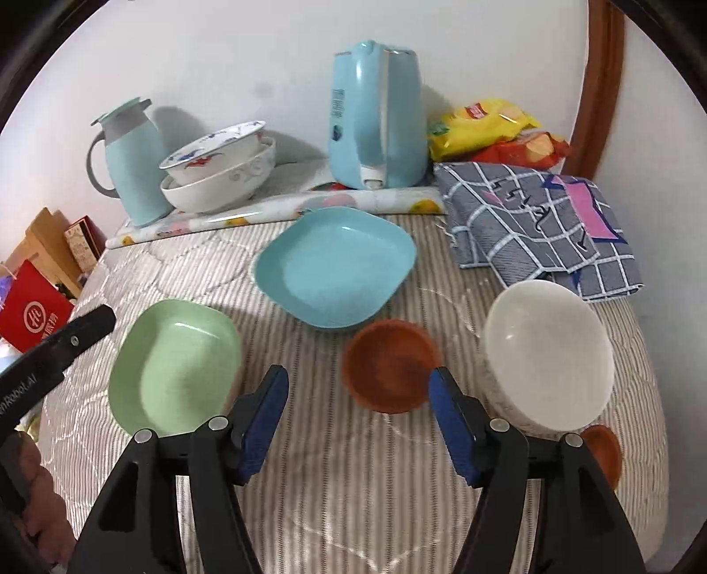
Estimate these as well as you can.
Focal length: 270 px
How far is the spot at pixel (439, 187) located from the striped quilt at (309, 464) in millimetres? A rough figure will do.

Around 313 millimetres

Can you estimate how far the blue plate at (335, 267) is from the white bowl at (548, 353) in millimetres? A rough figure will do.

Around 224 millimetres

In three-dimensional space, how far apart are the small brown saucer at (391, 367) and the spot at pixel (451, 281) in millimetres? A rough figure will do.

Around 115 millimetres

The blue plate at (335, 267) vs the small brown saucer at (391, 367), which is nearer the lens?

The small brown saucer

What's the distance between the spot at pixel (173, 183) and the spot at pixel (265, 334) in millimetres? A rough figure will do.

Around 306 millimetres

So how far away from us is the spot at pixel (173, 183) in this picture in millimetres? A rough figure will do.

Around 321 millimetres

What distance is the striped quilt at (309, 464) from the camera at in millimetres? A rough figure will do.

Around 177 millimetres

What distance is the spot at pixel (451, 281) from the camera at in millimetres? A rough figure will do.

Around 267 millimetres

